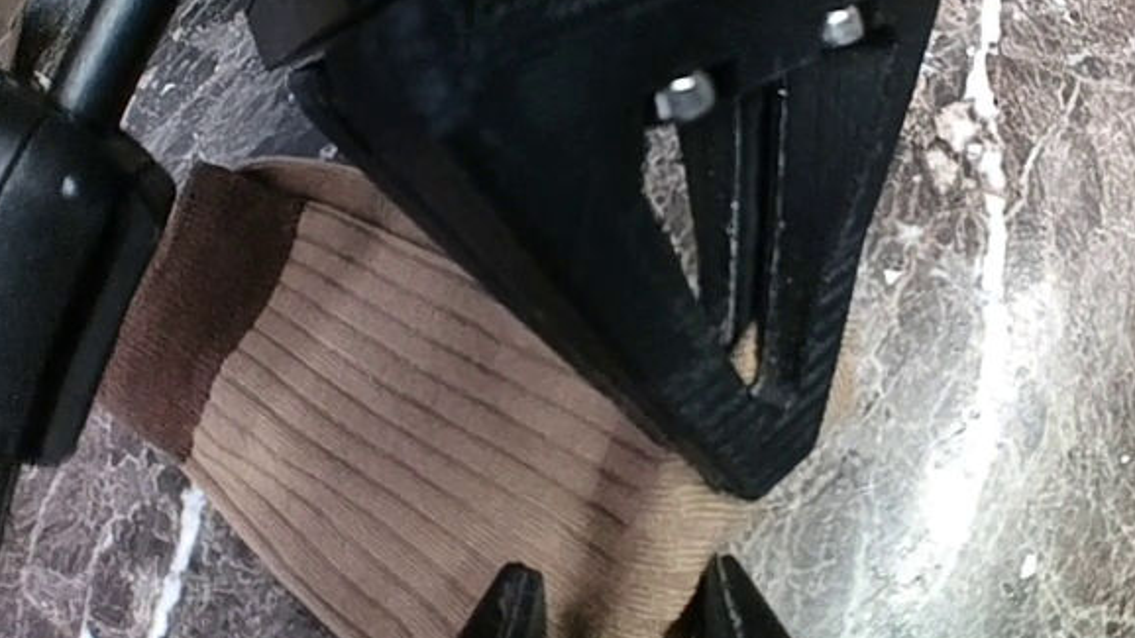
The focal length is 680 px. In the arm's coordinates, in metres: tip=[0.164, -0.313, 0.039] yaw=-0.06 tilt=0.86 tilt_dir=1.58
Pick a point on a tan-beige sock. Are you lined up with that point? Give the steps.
Tan-beige sock: pixel (366, 425)
Going straight down, the gripper lands at: (620, 587)
Gap right in the picture ≈ -0.052 m
Gap up in the picture ≈ 0.029 m
Picture right, in the arm's axes = (cos(yaw), sin(yaw)) = (cos(-0.06), sin(-0.06)) = (0.998, -0.060)
Picture up, in the arm's axes = (-sin(yaw), cos(yaw)) = (0.060, 0.998)
Move = gap right · picture right + gap up · picture up = -0.052 · (0.998, -0.060) + 0.029 · (0.060, 0.998) = (-0.050, 0.032) m
Goal = tip + move = (0.164, -0.313) + (-0.050, 0.032) = (0.114, -0.281) m
Length of the move = √((-0.050)² + 0.032²) = 0.059 m
Lined up (within 0.02 m)? 0.059 ≥ 0.02, so no
